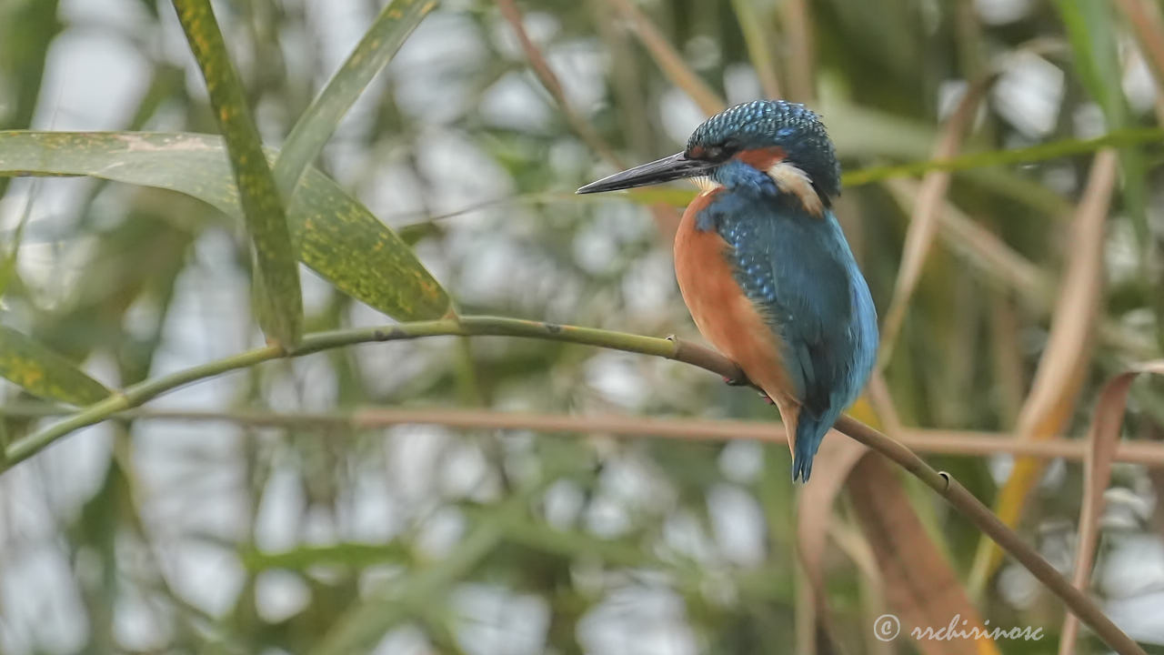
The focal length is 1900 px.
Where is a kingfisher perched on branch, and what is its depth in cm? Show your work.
Location: (771, 261)
Edge pixels: (722, 115), (806, 478)
Span in pixels = √((806 − 722)² + (478 − 115)²) = 373 px
Physical span ≈ 11.7 cm
Distance = focal length × physical span / span in pixels = 1900 × 11.7 / 373 = 59.6 cm
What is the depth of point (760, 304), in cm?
58.3
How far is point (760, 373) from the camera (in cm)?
57.9
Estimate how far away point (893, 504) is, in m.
0.60
